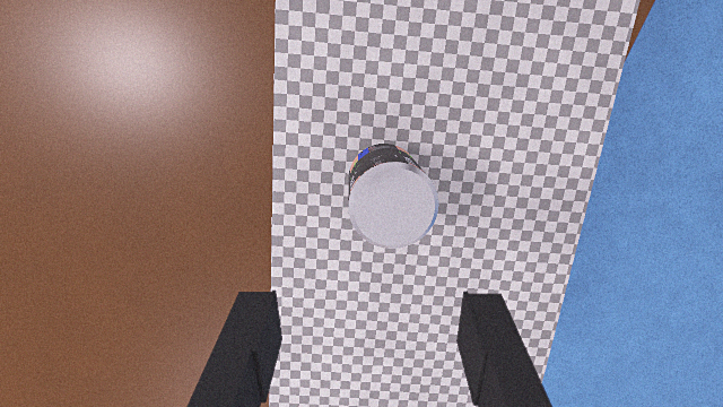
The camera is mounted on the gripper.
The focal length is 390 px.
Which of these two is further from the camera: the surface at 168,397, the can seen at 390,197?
the surface at 168,397
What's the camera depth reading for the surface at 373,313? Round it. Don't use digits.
forty-seven centimetres
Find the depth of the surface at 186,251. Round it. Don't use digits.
forty-four centimetres
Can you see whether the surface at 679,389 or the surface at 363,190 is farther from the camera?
the surface at 679,389
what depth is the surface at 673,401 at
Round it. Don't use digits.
one hundred thirty-eight centimetres
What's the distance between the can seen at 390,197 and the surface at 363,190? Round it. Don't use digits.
two centimetres
